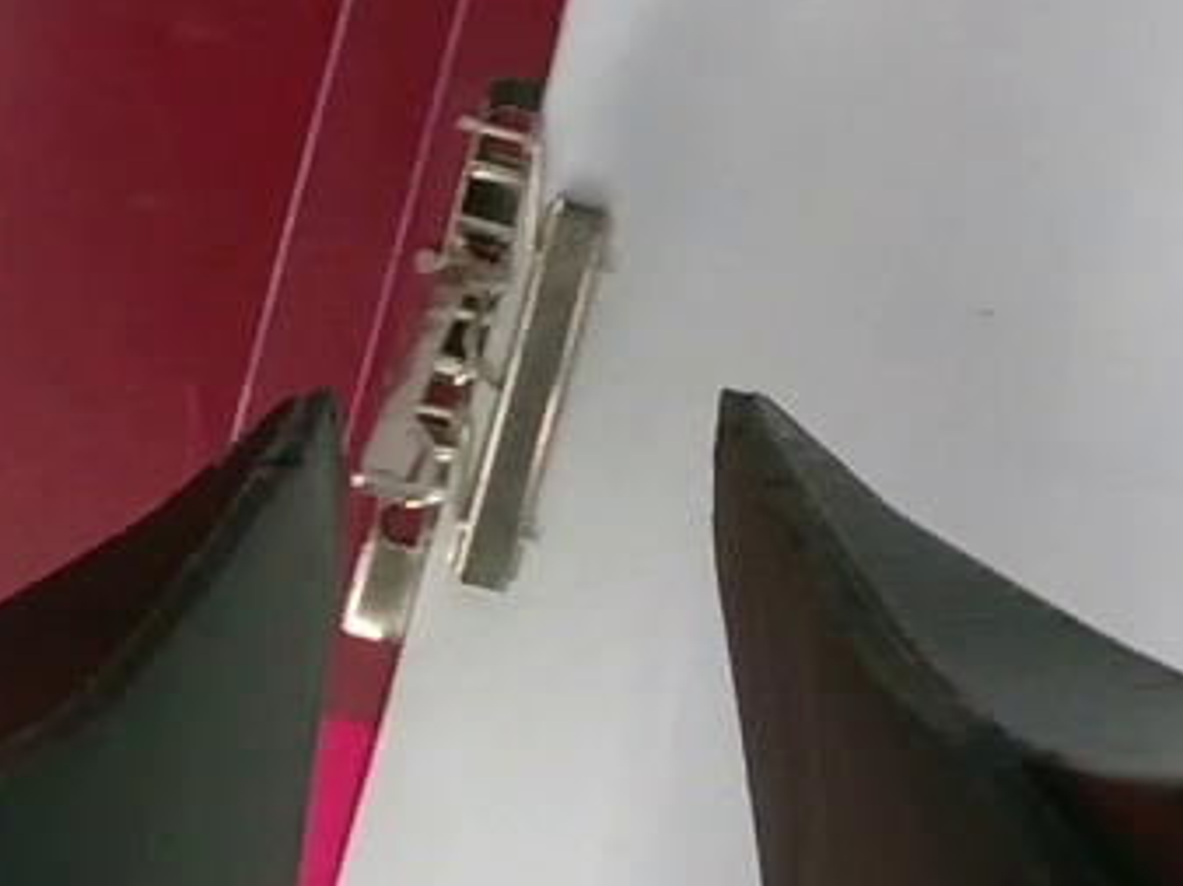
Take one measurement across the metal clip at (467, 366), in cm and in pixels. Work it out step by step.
Actual size ≈ 2.6 cm
Edges: (411, 352), (560, 390)
Apparent size = sqrt((560 - 411)^2 + (390 - 352)^2) = 154 px
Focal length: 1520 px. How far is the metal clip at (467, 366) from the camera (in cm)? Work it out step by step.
Distance = focal length * actual size / apparent size = 1520 * 2.6 / 154 = 25.7 cm
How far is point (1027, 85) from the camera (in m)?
0.267
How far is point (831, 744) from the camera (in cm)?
8.4
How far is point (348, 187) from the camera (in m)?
0.254
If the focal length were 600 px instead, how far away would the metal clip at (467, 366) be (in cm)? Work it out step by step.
Distance = focal length * actual size / apparent size = 600 * 2.6 / 154 = 10.1 cm
